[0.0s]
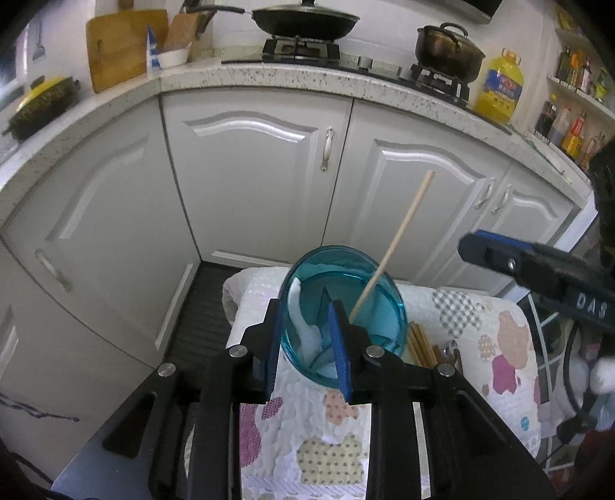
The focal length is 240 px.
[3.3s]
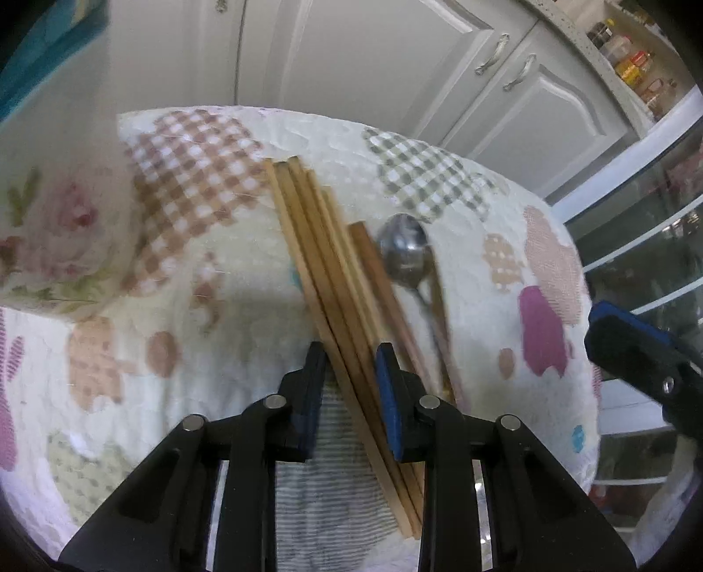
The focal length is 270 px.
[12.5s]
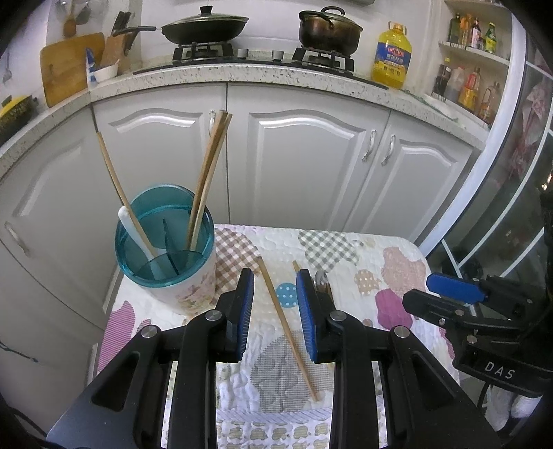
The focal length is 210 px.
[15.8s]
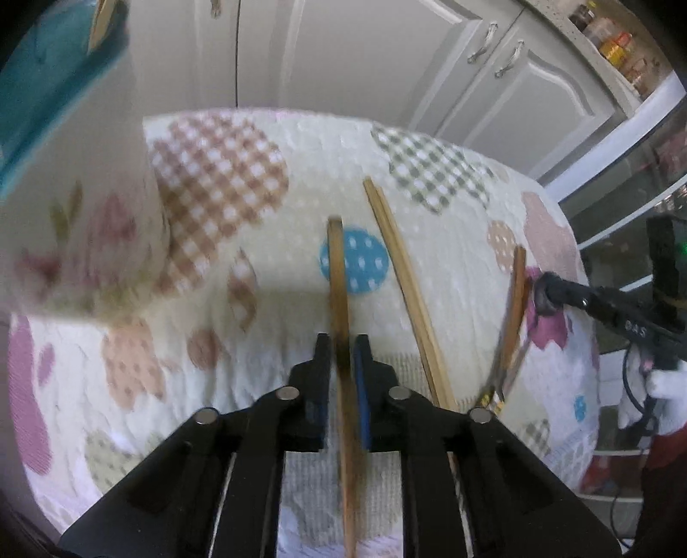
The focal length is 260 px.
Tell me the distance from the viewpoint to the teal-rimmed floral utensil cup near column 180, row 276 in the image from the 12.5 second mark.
It's about 18.6 cm away.

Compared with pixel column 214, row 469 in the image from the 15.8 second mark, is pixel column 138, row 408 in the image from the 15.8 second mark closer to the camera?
No.

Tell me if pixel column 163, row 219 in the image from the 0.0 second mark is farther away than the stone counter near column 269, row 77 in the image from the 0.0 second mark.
Yes.

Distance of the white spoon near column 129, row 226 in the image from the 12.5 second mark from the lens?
20.8 cm, roughly.

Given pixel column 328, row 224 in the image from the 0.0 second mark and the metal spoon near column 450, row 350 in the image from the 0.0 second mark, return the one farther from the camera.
Pixel column 328, row 224 in the image from the 0.0 second mark, it's more distant.

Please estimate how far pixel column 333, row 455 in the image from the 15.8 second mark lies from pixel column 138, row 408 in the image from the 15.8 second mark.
About 10.7 cm, straight-line.

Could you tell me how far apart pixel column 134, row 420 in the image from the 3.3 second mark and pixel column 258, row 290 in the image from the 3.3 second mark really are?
roughly 9.3 cm

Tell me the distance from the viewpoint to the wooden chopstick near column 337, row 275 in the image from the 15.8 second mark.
14.5 cm, roughly.

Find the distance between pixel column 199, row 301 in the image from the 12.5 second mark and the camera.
Depth: 24.6 cm.

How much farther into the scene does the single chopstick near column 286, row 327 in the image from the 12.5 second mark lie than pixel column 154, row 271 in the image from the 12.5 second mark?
6.1 cm behind.

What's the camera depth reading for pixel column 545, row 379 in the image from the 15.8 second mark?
About 16.1 cm.

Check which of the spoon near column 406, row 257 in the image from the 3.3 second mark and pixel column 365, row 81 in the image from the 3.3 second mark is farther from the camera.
Pixel column 365, row 81 in the image from the 3.3 second mark is deeper.

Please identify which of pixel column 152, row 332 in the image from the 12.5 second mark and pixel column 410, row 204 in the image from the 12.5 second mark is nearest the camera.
That would be pixel column 152, row 332 in the image from the 12.5 second mark.

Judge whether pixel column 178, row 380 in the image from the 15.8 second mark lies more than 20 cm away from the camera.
No.

